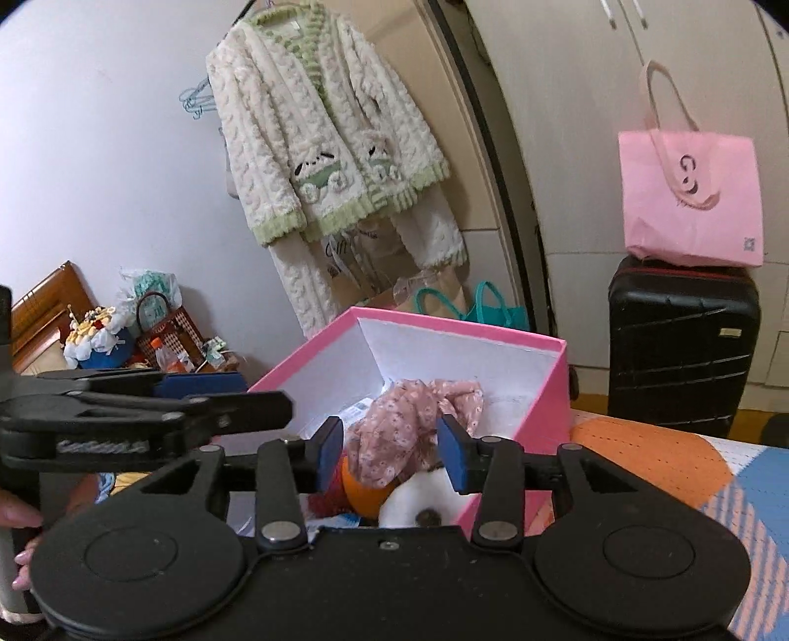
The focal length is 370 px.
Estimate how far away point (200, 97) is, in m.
0.90
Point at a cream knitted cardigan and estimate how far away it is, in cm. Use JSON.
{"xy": [330, 141], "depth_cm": 77.1}
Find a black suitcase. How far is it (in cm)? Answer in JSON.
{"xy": [683, 328], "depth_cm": 54.3}
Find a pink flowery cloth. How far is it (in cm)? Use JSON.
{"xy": [393, 444], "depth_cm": 21.7}
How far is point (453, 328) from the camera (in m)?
0.27
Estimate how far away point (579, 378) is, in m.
1.08
